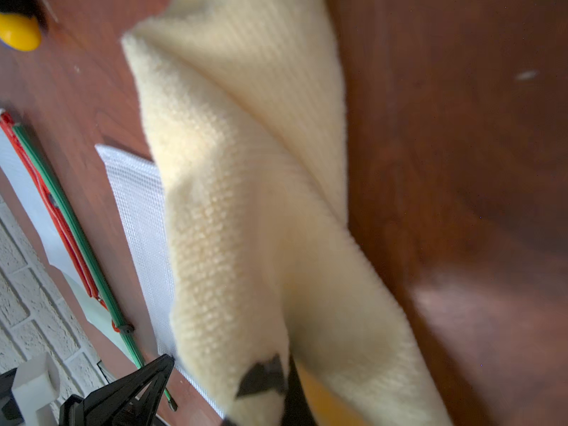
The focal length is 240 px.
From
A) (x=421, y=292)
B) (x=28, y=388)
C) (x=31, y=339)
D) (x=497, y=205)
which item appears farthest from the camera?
(x=31, y=339)

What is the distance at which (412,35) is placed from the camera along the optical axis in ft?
0.202

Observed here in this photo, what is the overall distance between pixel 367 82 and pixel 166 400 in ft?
1.577

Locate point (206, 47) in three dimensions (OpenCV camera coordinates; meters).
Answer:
(-0.021, -0.042, 0.063)

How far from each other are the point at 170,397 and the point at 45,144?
0.345 meters

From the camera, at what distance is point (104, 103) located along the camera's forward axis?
14.5 cm

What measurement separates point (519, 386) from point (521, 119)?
0.266 feet

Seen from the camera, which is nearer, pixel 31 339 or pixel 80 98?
pixel 80 98

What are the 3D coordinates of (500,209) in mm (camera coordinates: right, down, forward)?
(58, -1, 67)

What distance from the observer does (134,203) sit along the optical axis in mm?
173

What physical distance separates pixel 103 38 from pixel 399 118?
15.3 centimetres

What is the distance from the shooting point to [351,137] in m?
0.078

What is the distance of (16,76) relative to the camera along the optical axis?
0.651ft

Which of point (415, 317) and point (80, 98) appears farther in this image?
point (80, 98)

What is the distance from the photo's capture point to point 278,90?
2.64 inches

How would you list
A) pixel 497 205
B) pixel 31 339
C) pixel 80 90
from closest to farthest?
1. pixel 497 205
2. pixel 80 90
3. pixel 31 339

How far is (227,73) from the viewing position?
2.55 inches

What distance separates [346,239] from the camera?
7.8cm

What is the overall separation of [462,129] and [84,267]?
1.311 ft

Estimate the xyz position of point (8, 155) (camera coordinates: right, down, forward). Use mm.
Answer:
(-373, -73, 305)

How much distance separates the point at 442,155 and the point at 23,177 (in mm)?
462

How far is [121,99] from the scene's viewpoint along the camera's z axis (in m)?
0.135

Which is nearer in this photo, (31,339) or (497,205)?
(497,205)
